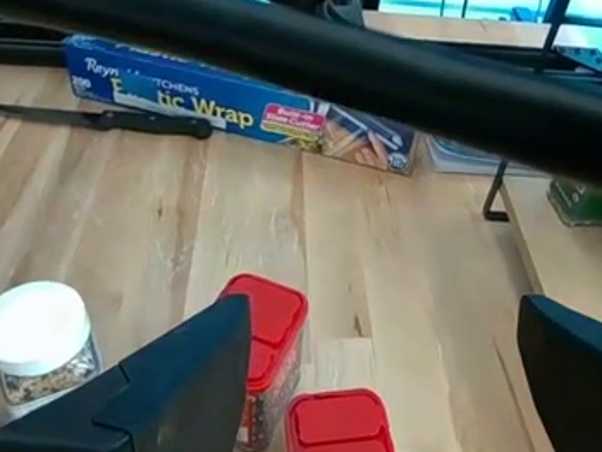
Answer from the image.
If this photo were flipped top to bottom, which half would the white-lidded spice jar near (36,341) appear in, left or right? Answer in JSON.
Answer: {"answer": "left"}
Would lifting the white-lidded spice jar straight up in the picture leave it on the left side of the image? Answer in JSON.
Answer: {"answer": "yes"}
